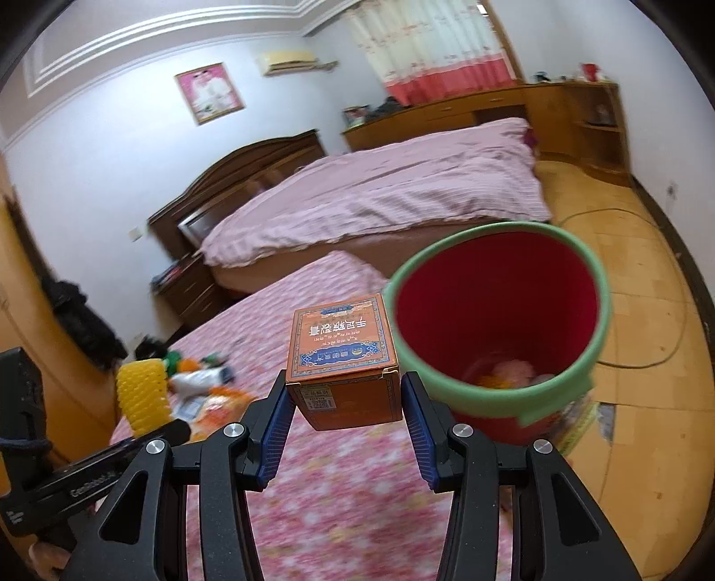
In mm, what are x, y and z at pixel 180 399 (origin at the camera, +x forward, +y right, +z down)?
(311, -234, 128)

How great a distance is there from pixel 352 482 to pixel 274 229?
1.265 metres

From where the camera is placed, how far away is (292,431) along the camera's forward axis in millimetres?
240

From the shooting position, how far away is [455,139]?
1325 millimetres

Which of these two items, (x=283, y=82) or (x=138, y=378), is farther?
(x=283, y=82)

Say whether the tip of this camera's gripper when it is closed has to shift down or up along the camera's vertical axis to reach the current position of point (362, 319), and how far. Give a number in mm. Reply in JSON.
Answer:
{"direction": "up", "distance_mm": 31}

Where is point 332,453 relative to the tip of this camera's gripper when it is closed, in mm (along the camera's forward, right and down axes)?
(75, -17, 84)

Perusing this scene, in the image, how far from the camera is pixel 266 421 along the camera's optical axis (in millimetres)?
82

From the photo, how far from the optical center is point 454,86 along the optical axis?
2209mm

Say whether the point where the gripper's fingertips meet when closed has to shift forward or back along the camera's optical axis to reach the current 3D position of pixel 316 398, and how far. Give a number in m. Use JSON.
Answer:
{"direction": "back", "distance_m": 0.022}

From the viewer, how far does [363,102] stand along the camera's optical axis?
9.695ft

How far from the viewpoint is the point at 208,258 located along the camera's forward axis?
66.57 inches

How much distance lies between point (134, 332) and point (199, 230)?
37.76 inches

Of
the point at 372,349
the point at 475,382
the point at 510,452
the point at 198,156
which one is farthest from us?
the point at 198,156

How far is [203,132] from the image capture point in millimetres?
1864

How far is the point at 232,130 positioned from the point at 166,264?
139.6 cm

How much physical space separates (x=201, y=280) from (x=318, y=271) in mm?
1602

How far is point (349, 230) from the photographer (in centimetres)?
91.0

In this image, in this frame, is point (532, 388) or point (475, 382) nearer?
point (532, 388)

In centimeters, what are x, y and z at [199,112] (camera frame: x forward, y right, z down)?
(176.6, -138.0, -175.7)

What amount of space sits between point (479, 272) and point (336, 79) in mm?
3961

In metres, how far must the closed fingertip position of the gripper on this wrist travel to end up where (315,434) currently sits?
0.131

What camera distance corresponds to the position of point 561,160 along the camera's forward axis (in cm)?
175.4

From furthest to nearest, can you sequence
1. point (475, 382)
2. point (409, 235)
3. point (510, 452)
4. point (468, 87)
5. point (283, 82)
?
point (283, 82), point (468, 87), point (409, 235), point (475, 382), point (510, 452)

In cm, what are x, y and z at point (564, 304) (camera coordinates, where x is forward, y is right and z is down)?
(27.4, 26.9, -0.2)

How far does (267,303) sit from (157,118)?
2.408 metres
